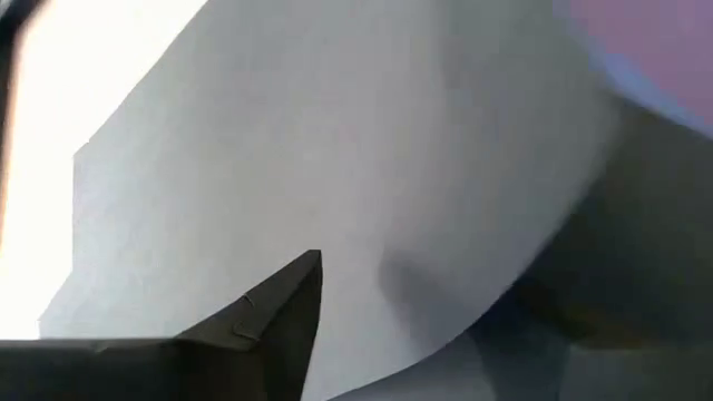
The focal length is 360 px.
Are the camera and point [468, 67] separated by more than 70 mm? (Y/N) Y
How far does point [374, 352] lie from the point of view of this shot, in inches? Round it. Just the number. 5
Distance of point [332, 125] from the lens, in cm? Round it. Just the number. 15
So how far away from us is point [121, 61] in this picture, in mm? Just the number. 280
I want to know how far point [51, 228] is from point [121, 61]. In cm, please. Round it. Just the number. 15
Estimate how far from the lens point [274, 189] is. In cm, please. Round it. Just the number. 16
